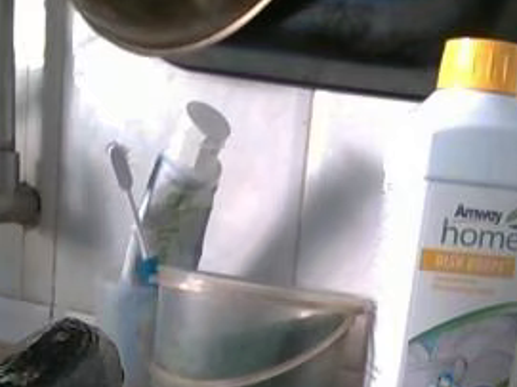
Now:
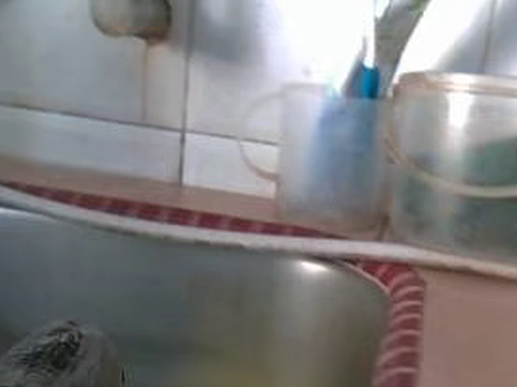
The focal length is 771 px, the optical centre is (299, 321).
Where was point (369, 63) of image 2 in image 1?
[144, 256]
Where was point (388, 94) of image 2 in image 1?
hidden
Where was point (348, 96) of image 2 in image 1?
[134, 284]
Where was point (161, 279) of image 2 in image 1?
out of view
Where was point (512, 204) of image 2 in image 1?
out of view
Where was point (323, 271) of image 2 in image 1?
out of view
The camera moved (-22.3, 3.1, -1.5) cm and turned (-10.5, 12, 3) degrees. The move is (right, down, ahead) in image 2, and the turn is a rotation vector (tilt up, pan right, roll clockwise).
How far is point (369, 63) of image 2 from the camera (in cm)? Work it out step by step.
Match in image 1: (144, 256)
Lens distortion: small
Corrected for the turn = (144, 256) rotated by (10.5, -12, -3) degrees = (-51, 113)
Disparity in x = -51 − 369 = -420 px
Pixels from centre = -51 − 299 = -350 px
Depth = (focal length × move right − pixels from centre × move ahead) ÷ disparity = (771 × (-22.3) − (-350) × (-1.5)) ÷ (-420) = (-17193.3 − 525) ÷ (-420) = -17718.3 ÷ (-420) = 42.2 cm
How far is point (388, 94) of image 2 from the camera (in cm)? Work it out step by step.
Match in image 1: hidden, so can't triangulate
Depth ≈ 45.7 cm
